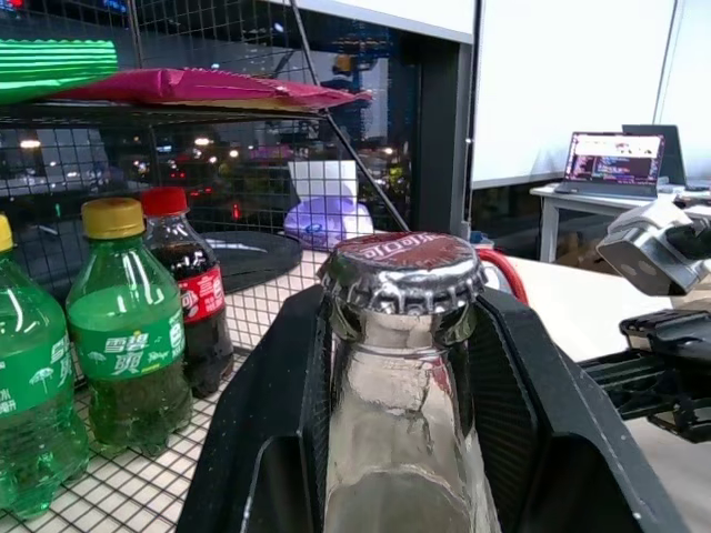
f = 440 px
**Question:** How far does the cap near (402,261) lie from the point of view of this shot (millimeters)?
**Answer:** 72 millimeters

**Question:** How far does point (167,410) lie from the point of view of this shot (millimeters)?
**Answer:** 278 millimeters

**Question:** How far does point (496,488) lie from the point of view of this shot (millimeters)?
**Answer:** 74 millimeters

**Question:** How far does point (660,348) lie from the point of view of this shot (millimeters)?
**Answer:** 213 millimeters

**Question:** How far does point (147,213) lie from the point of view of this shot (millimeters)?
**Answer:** 298 millimeters

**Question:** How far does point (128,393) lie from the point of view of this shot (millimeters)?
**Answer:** 257 millimeters

